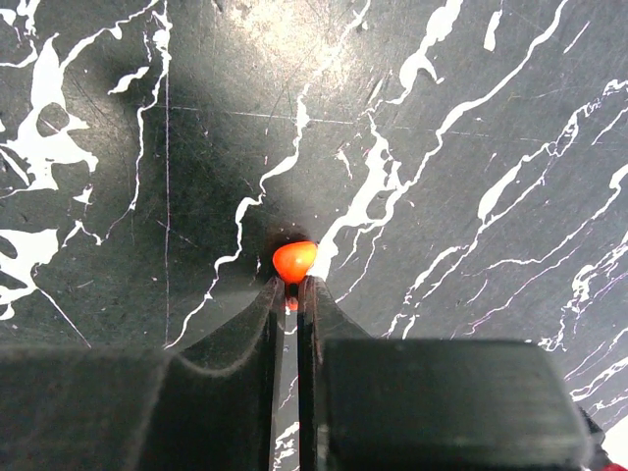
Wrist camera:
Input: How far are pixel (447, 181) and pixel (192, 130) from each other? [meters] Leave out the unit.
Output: 0.096
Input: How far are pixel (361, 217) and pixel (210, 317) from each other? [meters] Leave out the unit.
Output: 0.071
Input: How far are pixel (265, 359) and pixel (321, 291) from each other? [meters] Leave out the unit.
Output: 0.044
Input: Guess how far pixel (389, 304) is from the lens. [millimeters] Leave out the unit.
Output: 179
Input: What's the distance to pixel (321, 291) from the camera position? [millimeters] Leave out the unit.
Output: 121
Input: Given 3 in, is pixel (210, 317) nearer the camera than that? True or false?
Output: False.
